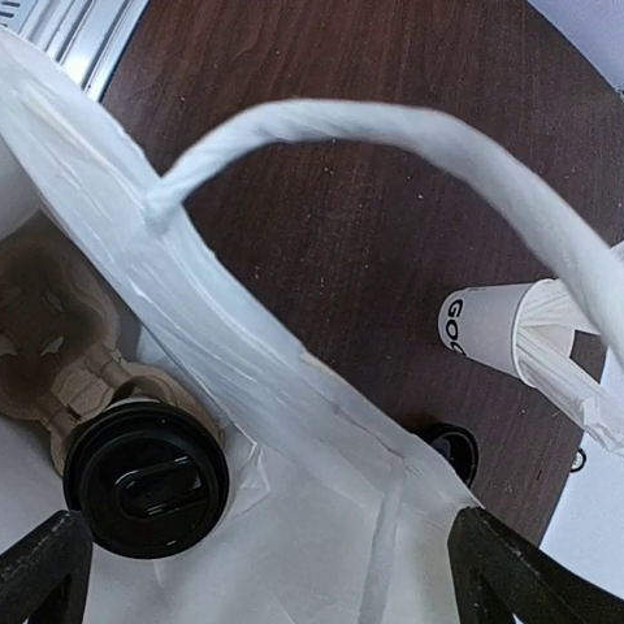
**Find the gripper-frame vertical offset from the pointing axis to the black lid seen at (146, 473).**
Move 0.069 m down.

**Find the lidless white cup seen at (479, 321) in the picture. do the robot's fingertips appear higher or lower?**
The robot's fingertips are lower in the picture.

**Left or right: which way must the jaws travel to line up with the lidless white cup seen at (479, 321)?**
From what I can see, right.

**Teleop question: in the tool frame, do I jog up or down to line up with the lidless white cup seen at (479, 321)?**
Go down.

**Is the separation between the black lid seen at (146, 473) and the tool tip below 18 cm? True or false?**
True

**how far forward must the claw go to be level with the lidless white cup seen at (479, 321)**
0.245 m along the approach axis.

